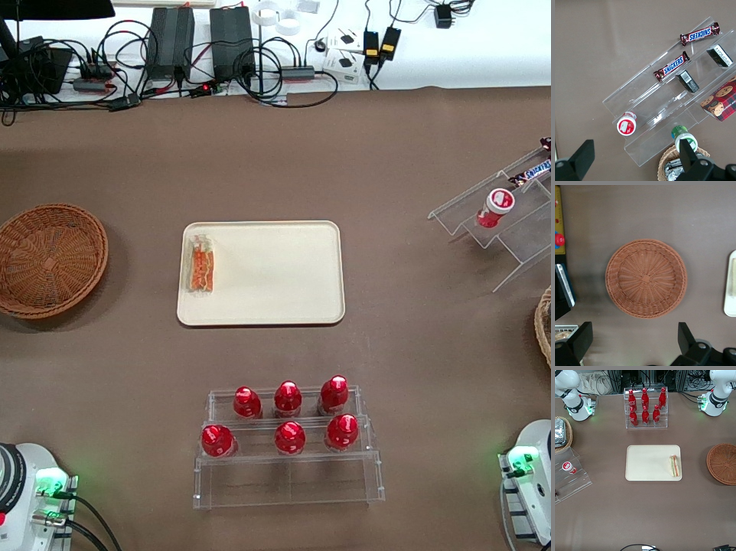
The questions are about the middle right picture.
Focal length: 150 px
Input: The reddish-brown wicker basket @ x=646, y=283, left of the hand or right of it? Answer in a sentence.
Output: Horizontally, the reddish-brown wicker basket @ x=646, y=283 is offset from the gripper to the right.
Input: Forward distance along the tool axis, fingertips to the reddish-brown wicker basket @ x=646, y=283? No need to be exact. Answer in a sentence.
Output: Along where the gripper points, the separation between its tips and the reddish-brown wicker basket @ x=646, y=283 is 40 cm.
